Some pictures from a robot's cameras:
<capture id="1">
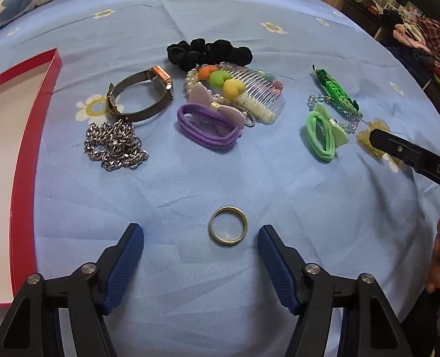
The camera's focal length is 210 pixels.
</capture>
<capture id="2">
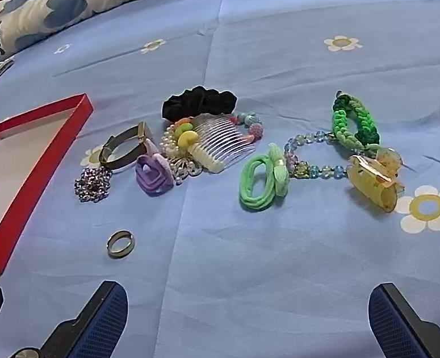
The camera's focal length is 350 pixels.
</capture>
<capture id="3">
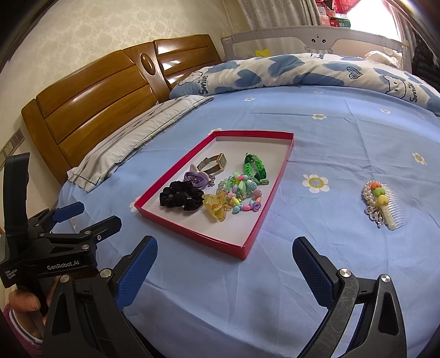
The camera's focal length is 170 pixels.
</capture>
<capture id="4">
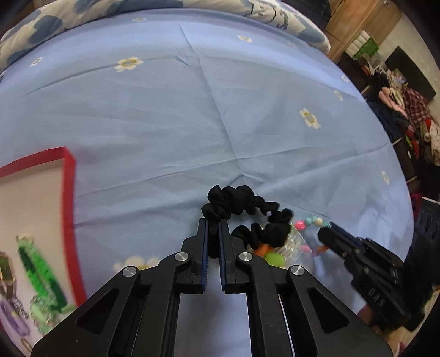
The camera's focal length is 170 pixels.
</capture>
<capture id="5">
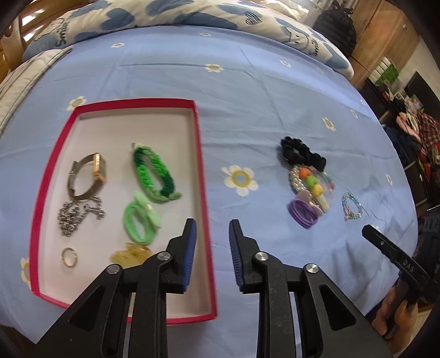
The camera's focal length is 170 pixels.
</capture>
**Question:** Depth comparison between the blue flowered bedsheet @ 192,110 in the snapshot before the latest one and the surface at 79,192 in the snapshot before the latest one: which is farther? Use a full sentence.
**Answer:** Depth comparison of the blue flowered bedsheet @ 192,110 in the snapshot before the latest one and the surface at 79,192 in the snapshot before the latest one: the farther is the blue flowered bedsheet @ 192,110 in the snapshot before the latest one.

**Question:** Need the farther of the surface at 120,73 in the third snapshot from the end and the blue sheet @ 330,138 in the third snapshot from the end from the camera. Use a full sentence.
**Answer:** Comparing the blue sheet @ 330,138 in the third snapshot from the end and the surface at 120,73 in the third snapshot from the end, the more distant object is the surface at 120,73 in the third snapshot from the end.

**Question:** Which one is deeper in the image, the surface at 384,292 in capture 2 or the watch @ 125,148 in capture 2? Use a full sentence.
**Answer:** Between the watch @ 125,148 in capture 2 and the surface at 384,292 in capture 2, the more distant from the lens is the watch @ 125,148 in capture 2.

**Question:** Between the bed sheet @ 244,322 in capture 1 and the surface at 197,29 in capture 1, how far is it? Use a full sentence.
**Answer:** The distance from the surface at 197,29 in capture 1 to the bed sheet @ 244,322 in capture 1 is 340 mm.

